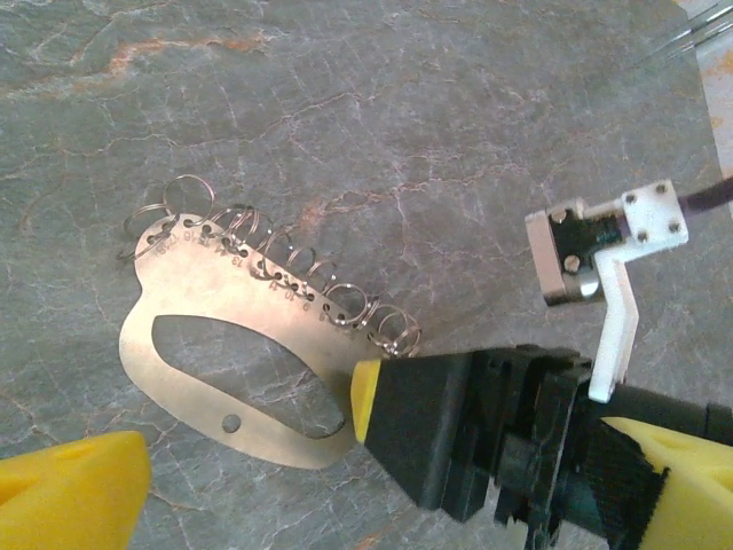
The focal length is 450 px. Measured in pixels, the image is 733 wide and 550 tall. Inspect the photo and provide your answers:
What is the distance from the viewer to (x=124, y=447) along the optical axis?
0.085 metres

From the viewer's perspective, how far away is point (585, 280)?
0.168 metres

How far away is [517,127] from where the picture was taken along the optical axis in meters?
0.351

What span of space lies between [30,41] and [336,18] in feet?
0.537

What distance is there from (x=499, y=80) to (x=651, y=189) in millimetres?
238

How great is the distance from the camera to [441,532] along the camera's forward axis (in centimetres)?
24.8

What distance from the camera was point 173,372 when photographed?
193 mm

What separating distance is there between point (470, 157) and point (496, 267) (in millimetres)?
79

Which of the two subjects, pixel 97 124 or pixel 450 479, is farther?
pixel 97 124

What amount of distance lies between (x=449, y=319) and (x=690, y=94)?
19.62 inches

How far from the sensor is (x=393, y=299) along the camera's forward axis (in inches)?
10.23

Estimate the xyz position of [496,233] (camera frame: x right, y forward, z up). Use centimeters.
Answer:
(9.5, 31.6, 3.0)

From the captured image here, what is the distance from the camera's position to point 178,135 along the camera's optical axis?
0.213 m

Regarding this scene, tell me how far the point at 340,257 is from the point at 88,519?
0.184 metres

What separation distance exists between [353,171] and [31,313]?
170mm

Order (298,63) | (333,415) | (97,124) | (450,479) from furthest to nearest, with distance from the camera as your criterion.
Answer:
1. (298,63)
2. (333,415)
3. (97,124)
4. (450,479)

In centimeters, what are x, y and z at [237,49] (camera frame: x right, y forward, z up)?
(-6.5, 23.7, 12.0)

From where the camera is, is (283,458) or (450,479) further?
(283,458)

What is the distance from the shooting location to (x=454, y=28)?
33.4cm

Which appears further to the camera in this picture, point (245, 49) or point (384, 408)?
point (245, 49)

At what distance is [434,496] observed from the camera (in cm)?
16.1

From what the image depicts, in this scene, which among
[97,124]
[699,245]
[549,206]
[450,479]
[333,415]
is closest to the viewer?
[450,479]

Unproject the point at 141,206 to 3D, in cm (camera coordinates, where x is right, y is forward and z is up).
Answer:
(-9.7, 19.9, 3.1)
